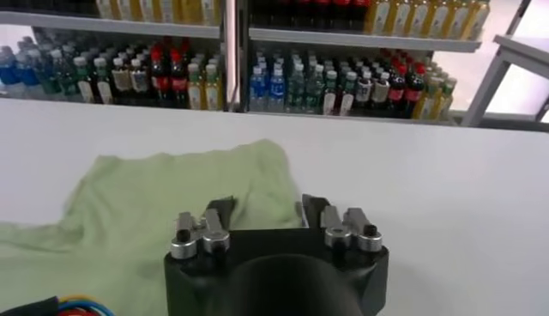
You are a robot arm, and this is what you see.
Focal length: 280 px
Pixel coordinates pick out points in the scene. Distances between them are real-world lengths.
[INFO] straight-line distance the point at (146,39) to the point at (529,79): 83.2 inches
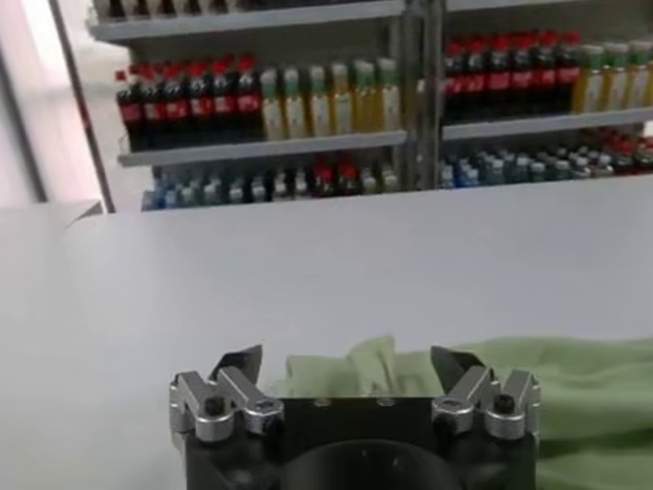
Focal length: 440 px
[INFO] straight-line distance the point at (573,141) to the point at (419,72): 28.7 inches
